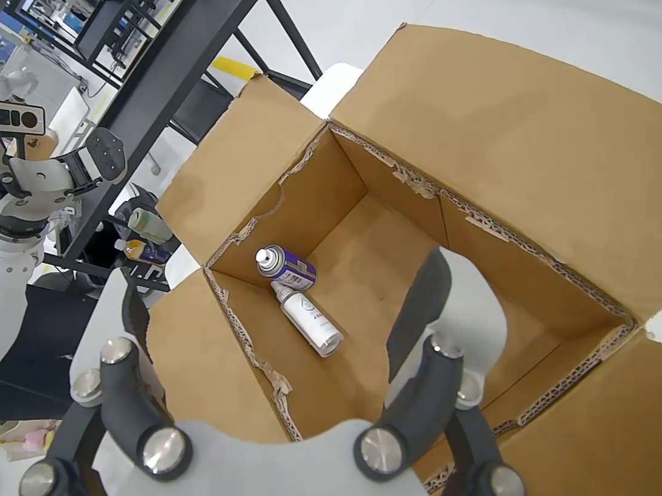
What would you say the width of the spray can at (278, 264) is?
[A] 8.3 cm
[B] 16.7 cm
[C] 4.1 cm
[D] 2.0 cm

C

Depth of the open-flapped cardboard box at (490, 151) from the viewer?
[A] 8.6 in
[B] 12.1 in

A

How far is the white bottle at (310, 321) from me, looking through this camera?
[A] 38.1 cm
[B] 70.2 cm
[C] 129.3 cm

A

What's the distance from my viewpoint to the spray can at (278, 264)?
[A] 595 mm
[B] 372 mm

B

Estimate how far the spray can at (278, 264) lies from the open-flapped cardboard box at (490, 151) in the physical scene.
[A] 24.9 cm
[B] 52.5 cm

A

